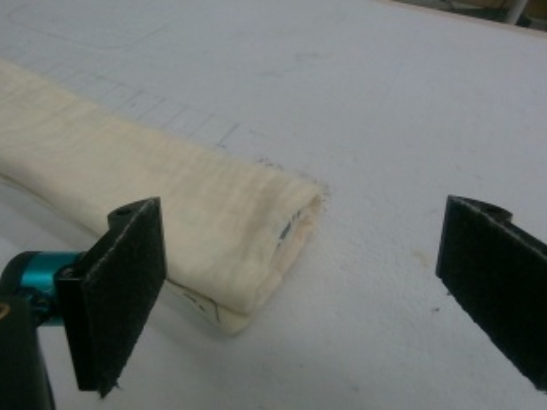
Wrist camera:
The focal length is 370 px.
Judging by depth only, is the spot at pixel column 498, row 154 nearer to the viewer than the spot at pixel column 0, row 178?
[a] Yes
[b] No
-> b
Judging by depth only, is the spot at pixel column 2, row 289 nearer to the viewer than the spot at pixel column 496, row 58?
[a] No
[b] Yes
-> b
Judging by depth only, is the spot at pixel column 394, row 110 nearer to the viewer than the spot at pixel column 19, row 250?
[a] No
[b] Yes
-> a
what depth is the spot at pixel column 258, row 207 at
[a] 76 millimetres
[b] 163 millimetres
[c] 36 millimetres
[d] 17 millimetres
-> b
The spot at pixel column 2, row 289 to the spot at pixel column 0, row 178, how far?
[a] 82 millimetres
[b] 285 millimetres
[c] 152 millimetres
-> c
